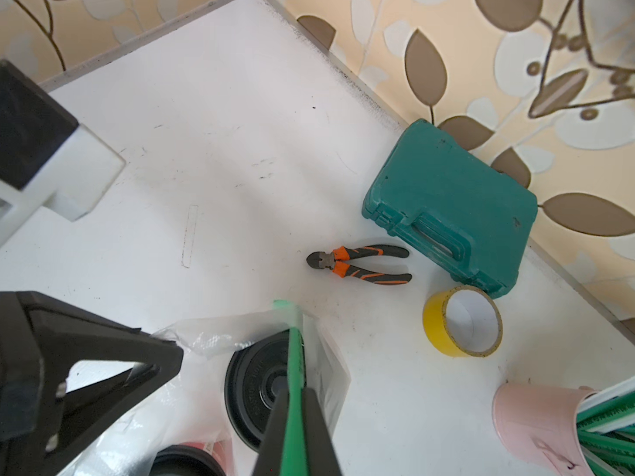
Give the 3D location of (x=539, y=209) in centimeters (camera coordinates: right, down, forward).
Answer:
(37.5, -4.5, 53.2)

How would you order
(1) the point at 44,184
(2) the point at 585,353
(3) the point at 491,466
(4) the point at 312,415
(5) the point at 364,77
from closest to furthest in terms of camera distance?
(4) the point at 312,415
(1) the point at 44,184
(3) the point at 491,466
(2) the point at 585,353
(5) the point at 364,77

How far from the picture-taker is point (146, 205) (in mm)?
408

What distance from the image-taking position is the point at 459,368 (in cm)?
44.1

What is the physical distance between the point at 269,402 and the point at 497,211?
18.03 inches

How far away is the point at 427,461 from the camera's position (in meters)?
0.389

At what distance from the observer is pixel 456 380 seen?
0.433 m

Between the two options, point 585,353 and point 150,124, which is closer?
point 150,124

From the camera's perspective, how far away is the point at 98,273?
0.363 m

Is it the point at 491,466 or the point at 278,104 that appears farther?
the point at 278,104

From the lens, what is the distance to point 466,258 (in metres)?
0.454

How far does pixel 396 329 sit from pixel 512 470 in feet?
0.724

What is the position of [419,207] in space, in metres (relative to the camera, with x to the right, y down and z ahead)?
(0.148, -0.042, 0.449)

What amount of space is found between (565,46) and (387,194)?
0.263m

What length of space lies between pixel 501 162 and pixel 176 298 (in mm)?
557

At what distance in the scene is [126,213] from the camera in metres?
0.397

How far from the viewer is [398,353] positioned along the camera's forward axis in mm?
426
